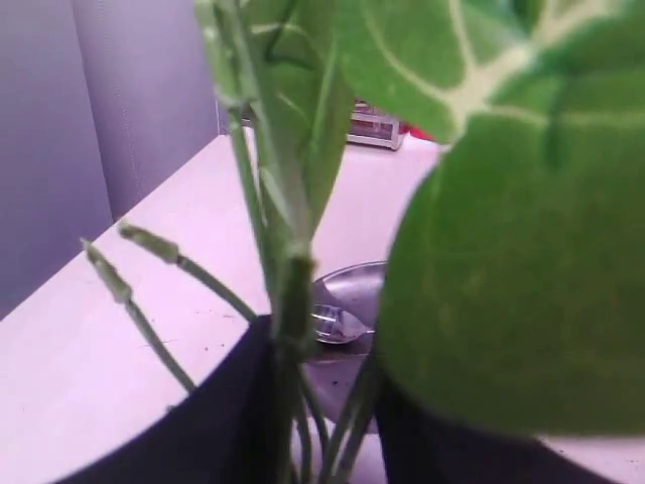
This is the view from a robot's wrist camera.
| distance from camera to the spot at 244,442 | 72 millimeters. |
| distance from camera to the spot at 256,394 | 85 millimeters. |
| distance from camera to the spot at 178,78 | 1339 millimeters. |
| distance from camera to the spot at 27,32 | 796 millimeters. |
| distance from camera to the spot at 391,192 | 625 millimeters. |
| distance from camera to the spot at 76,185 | 937 millimeters. |
